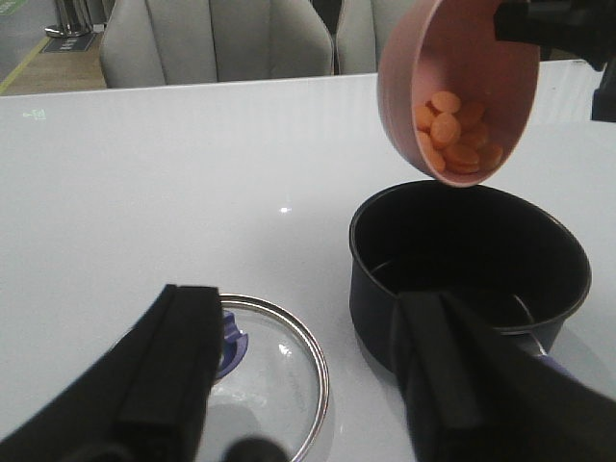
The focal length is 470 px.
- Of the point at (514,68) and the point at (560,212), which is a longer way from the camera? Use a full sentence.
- Of the point at (514,68) and the point at (560,212), the camera is farther from the point at (560,212).
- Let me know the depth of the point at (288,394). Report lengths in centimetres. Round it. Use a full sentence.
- The point at (288,394) has a depth from the camera of 35 centimetres.
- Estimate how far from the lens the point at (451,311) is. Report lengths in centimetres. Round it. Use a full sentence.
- The distance from the camera to the point at (451,311) is 10 centimetres.
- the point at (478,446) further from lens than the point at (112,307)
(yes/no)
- No.
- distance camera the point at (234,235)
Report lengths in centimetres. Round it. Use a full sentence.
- Seen from the camera, the point at (234,235) lies at a depth of 50 centimetres.
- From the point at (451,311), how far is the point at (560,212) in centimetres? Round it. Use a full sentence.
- The straight-line distance between the point at (451,311) and the point at (560,212) is 51 centimetres.
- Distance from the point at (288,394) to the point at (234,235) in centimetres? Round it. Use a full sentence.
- The vector from the point at (234,235) to the point at (288,394) has a length of 19 centimetres.
